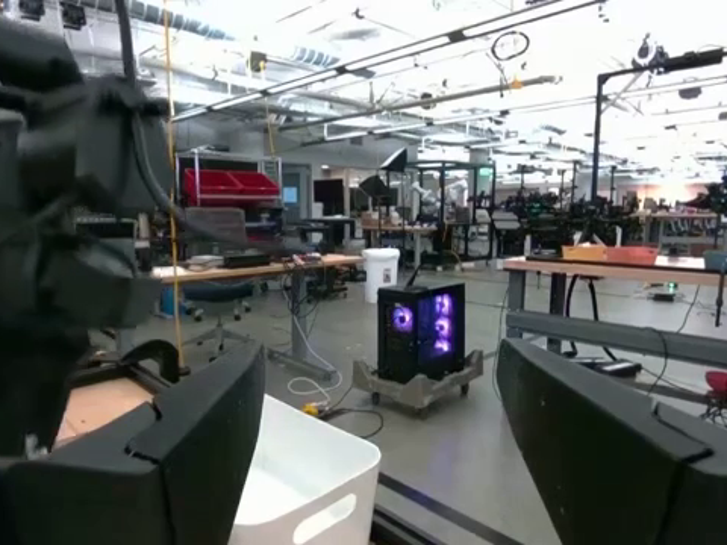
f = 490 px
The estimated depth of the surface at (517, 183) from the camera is 516.6 cm.
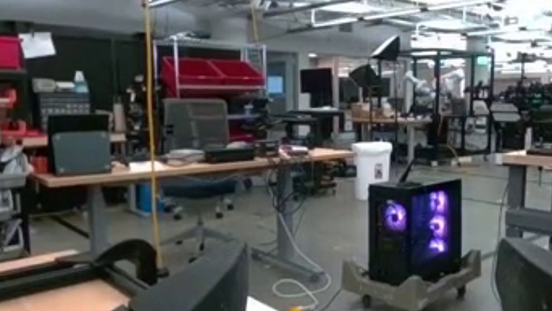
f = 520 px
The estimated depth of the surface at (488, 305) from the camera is 241.0 cm.
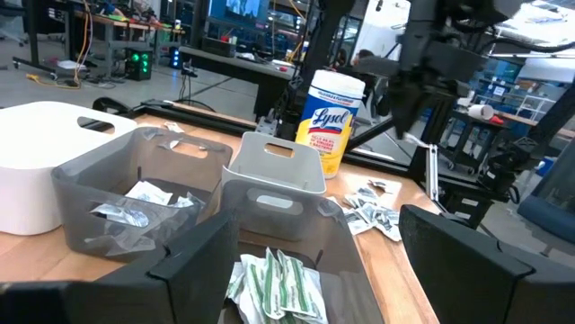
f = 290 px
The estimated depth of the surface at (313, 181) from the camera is 46.1 cm.
